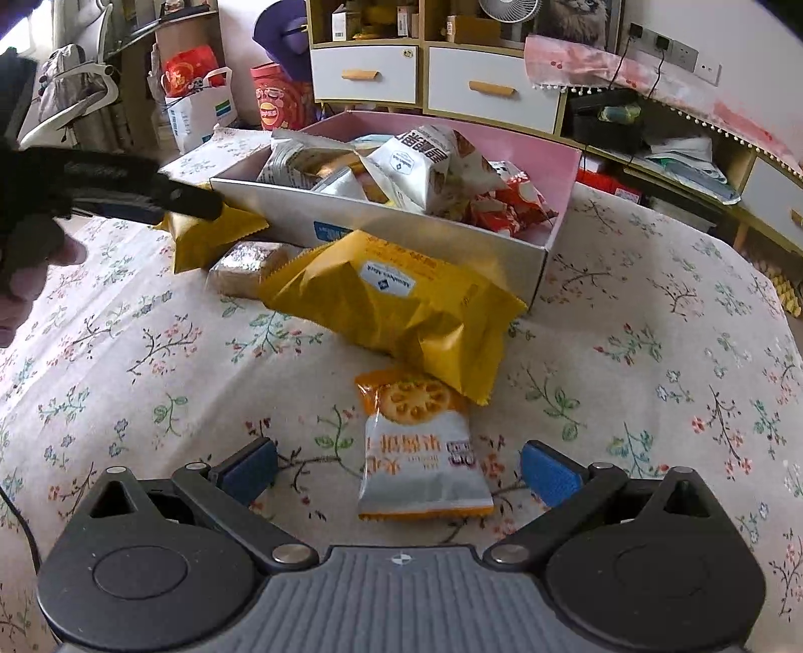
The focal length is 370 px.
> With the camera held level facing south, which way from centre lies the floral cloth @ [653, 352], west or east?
west
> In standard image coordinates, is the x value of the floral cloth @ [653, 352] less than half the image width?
no
